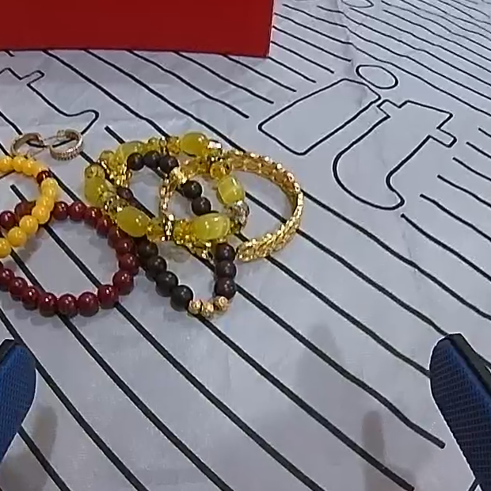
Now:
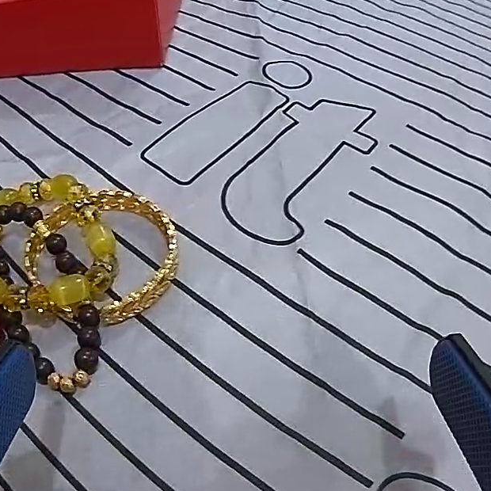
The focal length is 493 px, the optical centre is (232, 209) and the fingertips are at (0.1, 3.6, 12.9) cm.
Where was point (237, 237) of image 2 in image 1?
[350, 201]
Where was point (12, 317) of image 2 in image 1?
[150, 249]
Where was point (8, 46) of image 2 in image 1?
[116, 20]
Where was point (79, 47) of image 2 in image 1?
[189, 31]
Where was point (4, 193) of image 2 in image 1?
[131, 144]
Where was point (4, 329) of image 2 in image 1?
[140, 259]
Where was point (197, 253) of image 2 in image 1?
[316, 210]
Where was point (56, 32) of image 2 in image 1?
[166, 13]
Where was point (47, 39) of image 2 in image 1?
[157, 19]
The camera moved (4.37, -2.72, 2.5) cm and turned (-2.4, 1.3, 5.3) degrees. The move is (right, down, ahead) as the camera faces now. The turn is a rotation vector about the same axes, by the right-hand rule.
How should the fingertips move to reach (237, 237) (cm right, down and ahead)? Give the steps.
In image 1: (350, 201)
Lens distortion: small
With the camera's turn undone = (350, 201) rotated by (2.4, -1.3, -5.3) degrees = (336, 170)
Disparity in x = 336 − 237 = 99 px
Pixels from centre = 336 − 232 = 104 px
Depth = (focal length × move right − pixels from centre × move ahead) / disparity = (493 × 4.37 − 104 × 2.5) / 99 = (2154.41 − 260) / 99 = 1894.41 / 99 = 19.1 cm
Right of the camera = (x − centre x) × depth / focal length = (237 − 232) × 19.1 / 493 = 0.2 cm
Down from the camera = (y − centre y) × depth / focal length = (237 − 209) × 19.1 / 493 = 1.1 cm
From the fingertips = (right, down, depth) − fingertips = (0.2, 1.1, 19.1) − (0.1, 3.6, 12.9) = (0.1, -2.5, 6.2) cm
Is that point where the fingertips would close? no
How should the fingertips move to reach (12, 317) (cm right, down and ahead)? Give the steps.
In image 1: (150, 249)
Lens distortion: too large to triangulate
Depth ≈ 15.7 cm
Right of the camera ≈ -7.7 cm
Down from the camera ≈ 3.8 cm
From the fingertips = (right, down, depth) − fingertips = (-7.7, 3.8, 15.7) − (0.1, 3.6, 12.9) = (-7.8, 0.2, 2.8) cm
Is that point where the fingertips would close? no
